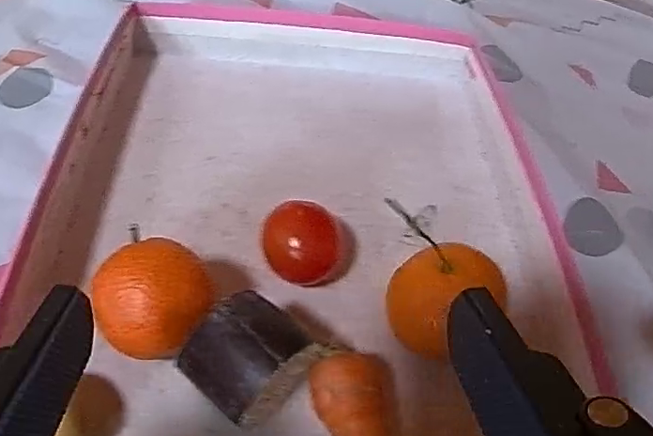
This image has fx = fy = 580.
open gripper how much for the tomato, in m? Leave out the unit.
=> 0.028
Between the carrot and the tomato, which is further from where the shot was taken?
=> tomato
